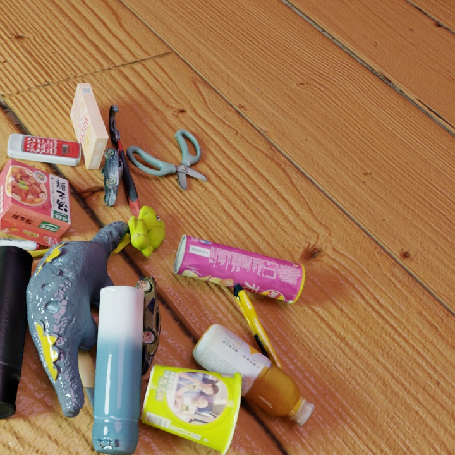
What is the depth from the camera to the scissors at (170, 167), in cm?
115.7
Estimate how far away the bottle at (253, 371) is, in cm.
86.0
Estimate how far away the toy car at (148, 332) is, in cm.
87.3
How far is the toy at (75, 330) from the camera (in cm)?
85.5
